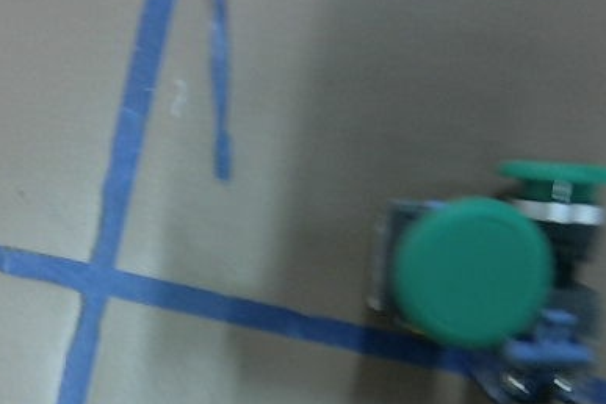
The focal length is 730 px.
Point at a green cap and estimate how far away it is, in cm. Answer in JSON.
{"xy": [473, 273], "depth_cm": 18.1}
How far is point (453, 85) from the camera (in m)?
0.248
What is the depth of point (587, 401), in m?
0.267
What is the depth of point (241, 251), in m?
0.253
